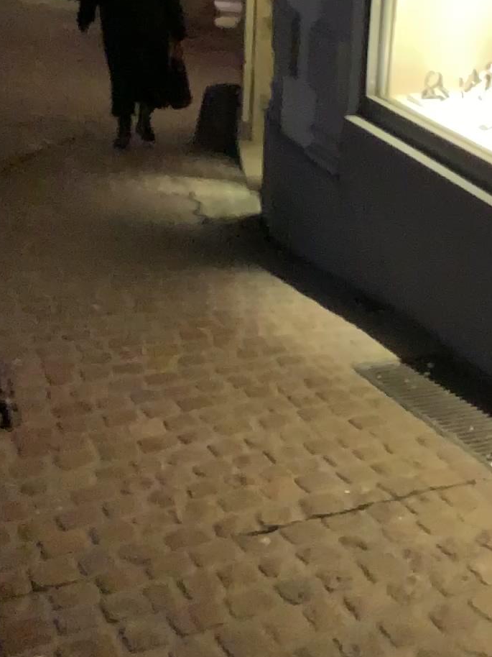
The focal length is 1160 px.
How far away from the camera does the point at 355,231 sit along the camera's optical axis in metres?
4.22

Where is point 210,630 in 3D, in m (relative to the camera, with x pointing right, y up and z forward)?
(-0.07, -0.57, 2.20)

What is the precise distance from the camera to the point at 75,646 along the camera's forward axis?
218 cm

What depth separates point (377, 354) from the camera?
3.63 metres

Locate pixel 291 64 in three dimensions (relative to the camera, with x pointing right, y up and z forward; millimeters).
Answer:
(184, 1086, 4725)

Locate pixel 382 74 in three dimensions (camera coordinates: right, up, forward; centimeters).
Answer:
(49, 92, 413)

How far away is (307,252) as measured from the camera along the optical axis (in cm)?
465

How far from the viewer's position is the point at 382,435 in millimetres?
3024

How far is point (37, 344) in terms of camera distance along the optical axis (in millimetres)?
3717

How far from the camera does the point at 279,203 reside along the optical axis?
16.1ft

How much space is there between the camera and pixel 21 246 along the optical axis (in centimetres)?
469

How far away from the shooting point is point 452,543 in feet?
8.09

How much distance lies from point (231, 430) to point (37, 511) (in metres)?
0.60
